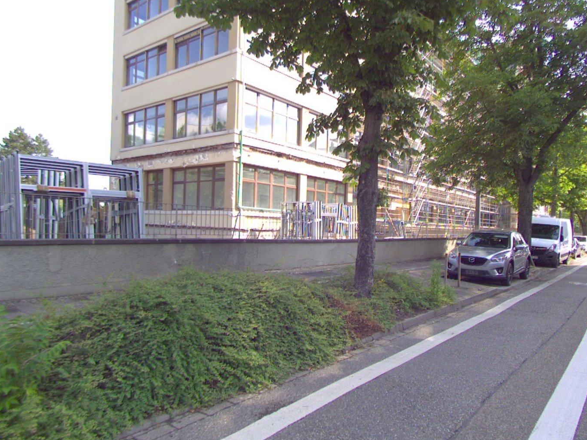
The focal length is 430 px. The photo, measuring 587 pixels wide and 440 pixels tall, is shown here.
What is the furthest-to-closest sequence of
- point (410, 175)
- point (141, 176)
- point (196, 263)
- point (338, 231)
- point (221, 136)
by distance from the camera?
point (410, 175), point (141, 176), point (221, 136), point (338, 231), point (196, 263)

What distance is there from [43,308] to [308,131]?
215 inches

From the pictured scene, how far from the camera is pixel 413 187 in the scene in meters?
35.2

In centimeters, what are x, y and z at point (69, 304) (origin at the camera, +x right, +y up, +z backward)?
(-368, -134, -701)

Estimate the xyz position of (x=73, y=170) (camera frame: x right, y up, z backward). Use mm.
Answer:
(-4596, 991, -8934)

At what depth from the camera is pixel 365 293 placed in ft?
25.5

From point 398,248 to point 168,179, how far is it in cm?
1537

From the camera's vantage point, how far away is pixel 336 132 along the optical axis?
922 centimetres

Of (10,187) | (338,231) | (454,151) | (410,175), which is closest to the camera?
(10,187)

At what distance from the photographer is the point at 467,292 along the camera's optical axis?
1036 centimetres

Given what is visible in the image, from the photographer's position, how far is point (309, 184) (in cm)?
3277

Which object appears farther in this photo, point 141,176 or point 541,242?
point 141,176

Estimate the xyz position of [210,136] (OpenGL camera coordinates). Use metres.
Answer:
(-4.65, 4.49, -23.91)

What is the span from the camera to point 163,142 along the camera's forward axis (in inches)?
1046

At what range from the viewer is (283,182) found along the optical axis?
26.5 metres

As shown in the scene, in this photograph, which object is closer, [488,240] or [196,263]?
[196,263]

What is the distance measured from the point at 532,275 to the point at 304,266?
30.1ft

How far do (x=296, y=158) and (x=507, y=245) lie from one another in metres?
15.1

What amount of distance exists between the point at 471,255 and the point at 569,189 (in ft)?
63.5

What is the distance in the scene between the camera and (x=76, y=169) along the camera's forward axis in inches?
353

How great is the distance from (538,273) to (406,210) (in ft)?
79.3

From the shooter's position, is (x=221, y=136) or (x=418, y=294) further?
(x=221, y=136)

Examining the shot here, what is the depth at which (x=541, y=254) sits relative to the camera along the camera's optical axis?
20.6 m
